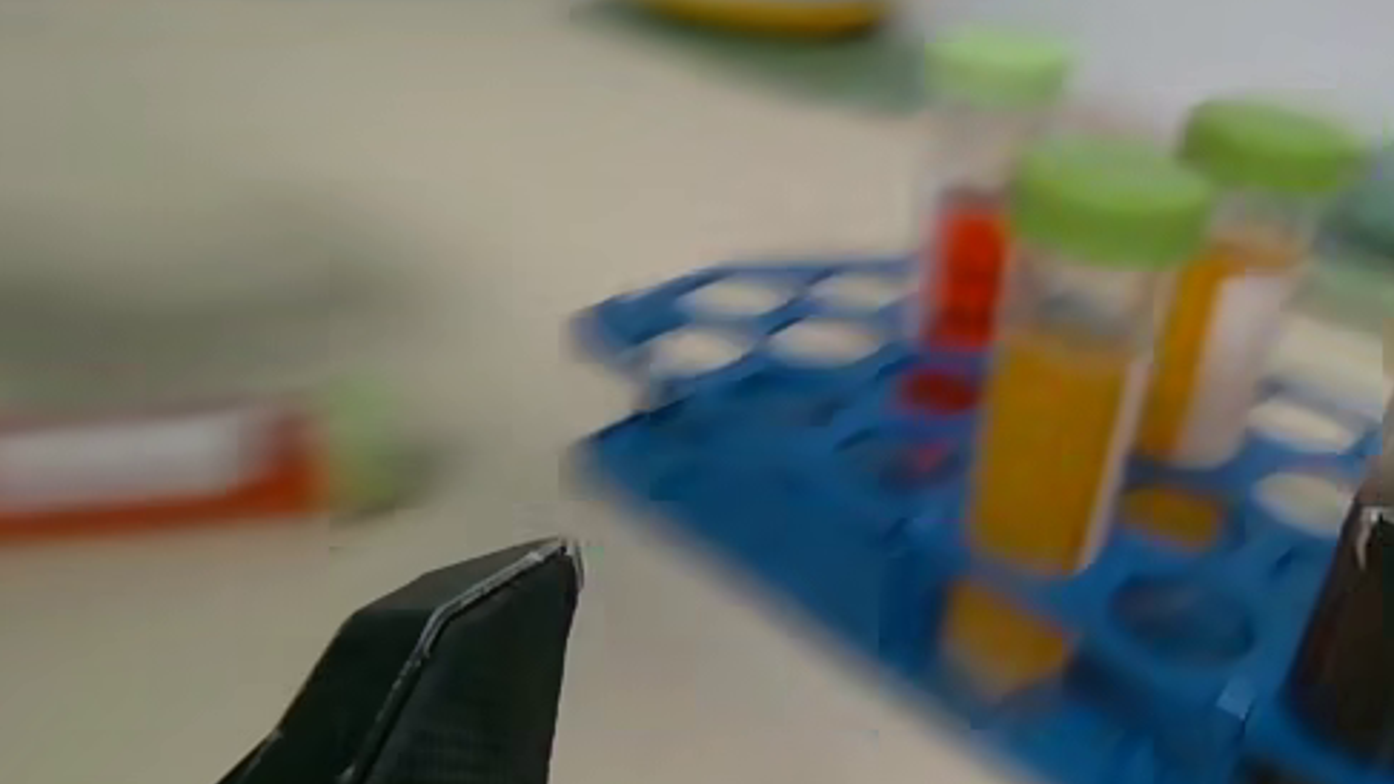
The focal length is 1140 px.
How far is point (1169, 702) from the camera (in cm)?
20.6
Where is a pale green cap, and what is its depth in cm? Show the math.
Position in the image: (1112, 201)
Endpoints: (1015, 182), (1206, 220)
Size in the image = √((1206 − 1015)² + (220 − 182)²) = 195 px
Real size ≈ 3.4 cm
Distance from the camera = focal length × real size / size in the image = 1140 × 3.4 / 195 = 19.9 cm
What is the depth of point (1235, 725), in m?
0.20
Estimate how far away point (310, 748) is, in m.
0.06
